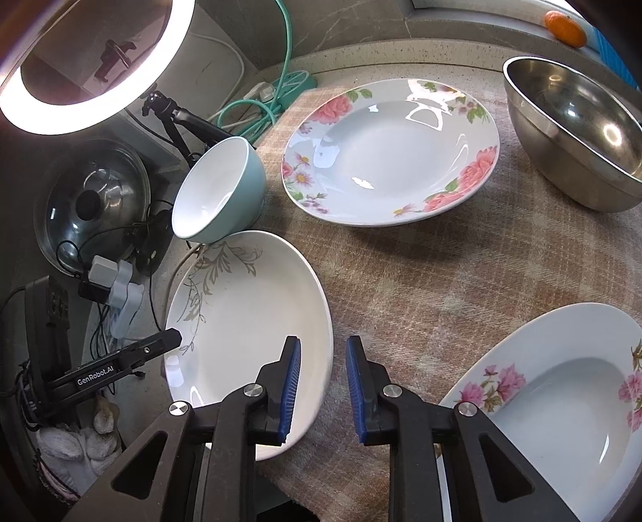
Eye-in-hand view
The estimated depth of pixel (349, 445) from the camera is 137 millimetres.
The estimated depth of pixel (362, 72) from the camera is 315 millimetres.
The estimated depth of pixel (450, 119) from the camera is 157 millimetres.
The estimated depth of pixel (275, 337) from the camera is 187 millimetres.
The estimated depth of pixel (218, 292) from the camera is 223 millimetres.
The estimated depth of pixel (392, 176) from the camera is 182 millimetres.
